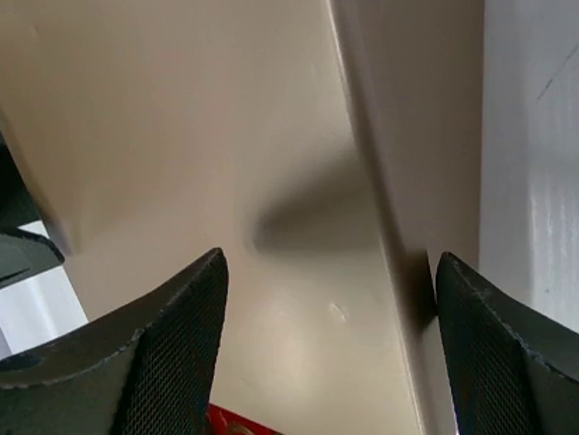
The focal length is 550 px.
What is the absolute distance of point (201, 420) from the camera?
0.391 ft

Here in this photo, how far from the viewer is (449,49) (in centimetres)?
13.9

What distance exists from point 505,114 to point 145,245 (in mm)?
126

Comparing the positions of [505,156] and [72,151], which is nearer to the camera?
[505,156]

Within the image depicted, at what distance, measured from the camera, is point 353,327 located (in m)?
0.15

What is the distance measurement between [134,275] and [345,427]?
0.10 metres

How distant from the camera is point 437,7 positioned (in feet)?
0.43

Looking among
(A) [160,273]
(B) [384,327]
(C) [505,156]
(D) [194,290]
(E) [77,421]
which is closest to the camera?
(E) [77,421]

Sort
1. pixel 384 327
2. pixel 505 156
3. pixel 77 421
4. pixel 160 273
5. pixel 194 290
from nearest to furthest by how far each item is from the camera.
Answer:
pixel 77 421 < pixel 194 290 < pixel 384 327 < pixel 505 156 < pixel 160 273

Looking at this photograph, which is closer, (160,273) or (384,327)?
(384,327)

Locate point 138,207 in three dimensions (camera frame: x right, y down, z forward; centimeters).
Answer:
(-5.0, -0.3, 18.8)

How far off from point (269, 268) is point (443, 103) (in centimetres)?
6.6

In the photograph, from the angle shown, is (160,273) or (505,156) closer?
(505,156)

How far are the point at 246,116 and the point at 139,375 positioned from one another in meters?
0.07

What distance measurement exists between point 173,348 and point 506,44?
0.385ft

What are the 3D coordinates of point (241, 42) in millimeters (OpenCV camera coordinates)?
(-11, -40, 126)

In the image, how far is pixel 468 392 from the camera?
10.6 cm

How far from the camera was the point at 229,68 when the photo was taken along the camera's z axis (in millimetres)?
132

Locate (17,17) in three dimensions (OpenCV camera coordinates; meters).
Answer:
(-0.087, -0.064, 0.182)

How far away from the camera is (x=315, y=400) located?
17.2cm

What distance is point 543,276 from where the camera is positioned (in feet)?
0.55

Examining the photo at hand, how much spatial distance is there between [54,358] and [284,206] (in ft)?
0.24

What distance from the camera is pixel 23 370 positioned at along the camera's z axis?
7.2 centimetres
